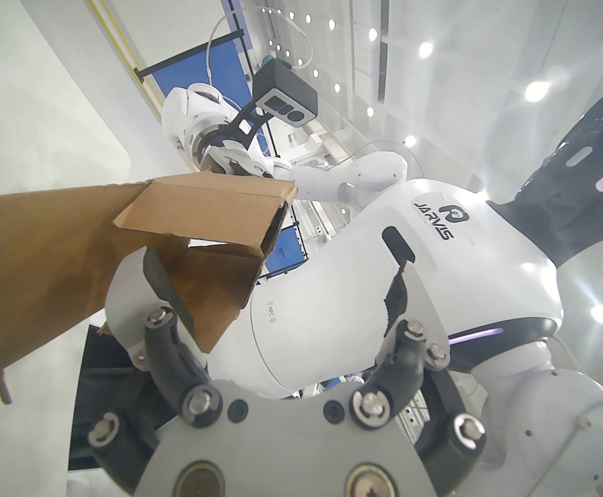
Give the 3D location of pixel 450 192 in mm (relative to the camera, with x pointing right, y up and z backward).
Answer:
(233, 87, -314)

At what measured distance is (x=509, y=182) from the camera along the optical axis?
351.5 cm

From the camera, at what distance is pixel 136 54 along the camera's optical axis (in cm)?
210.7

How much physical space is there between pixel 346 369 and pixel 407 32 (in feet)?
18.14

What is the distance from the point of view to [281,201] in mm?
112

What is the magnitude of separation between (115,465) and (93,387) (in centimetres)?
69.1

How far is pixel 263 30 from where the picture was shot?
5.39m

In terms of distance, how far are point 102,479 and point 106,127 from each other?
30.00 inches

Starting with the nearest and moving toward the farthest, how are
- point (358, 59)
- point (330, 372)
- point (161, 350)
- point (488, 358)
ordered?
point (161, 350), point (488, 358), point (330, 372), point (358, 59)

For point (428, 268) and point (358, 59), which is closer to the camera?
point (428, 268)

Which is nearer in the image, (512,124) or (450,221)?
(450,221)

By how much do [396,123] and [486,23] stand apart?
2246mm

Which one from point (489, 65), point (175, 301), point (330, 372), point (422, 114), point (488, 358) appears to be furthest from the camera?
point (422, 114)

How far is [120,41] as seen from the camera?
75.77 inches

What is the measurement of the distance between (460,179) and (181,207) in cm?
549.7

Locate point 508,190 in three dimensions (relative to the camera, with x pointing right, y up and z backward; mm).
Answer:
(3760, 1057, -3610)

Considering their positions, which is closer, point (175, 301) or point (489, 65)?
point (175, 301)

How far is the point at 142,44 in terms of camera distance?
205.1cm

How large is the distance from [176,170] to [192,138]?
2.60 meters

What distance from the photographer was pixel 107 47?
1811 millimetres

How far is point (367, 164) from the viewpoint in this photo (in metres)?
0.45

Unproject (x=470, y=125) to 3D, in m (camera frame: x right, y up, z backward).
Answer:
(3.098, 2.167, -3.616)

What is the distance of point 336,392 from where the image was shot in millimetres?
61
